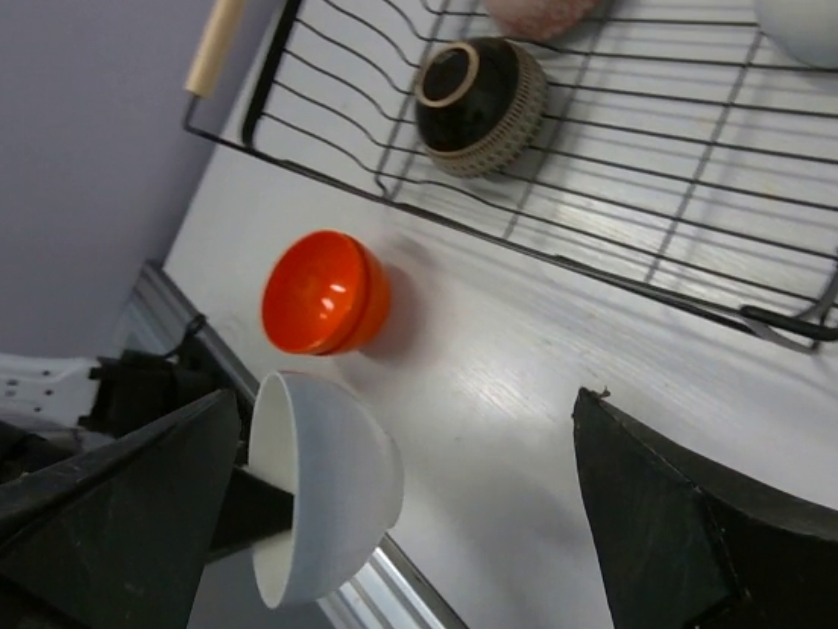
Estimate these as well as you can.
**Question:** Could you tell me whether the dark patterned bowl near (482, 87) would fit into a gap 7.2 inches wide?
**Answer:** Yes

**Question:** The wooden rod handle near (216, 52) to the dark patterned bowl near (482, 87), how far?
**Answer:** 7.9 inches

